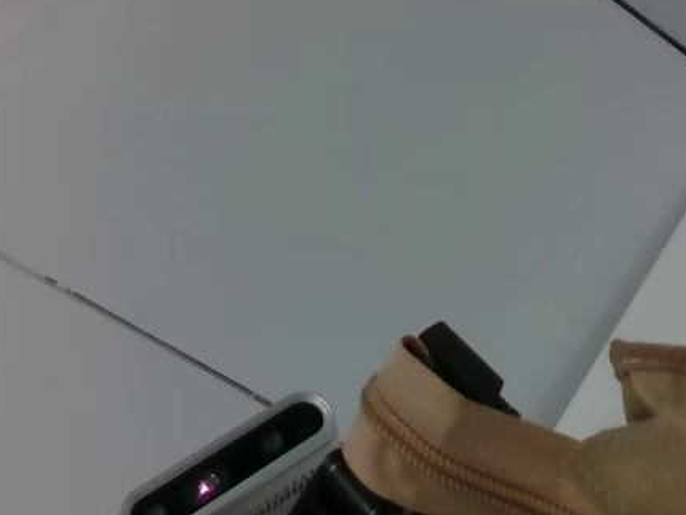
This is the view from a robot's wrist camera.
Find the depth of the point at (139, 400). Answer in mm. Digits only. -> 724
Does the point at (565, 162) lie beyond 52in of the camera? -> no
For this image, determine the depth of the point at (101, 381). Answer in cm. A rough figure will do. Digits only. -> 72
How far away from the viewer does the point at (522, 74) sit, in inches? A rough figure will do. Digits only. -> 29
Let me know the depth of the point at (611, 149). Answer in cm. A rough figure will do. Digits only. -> 76
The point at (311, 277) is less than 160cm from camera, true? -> yes
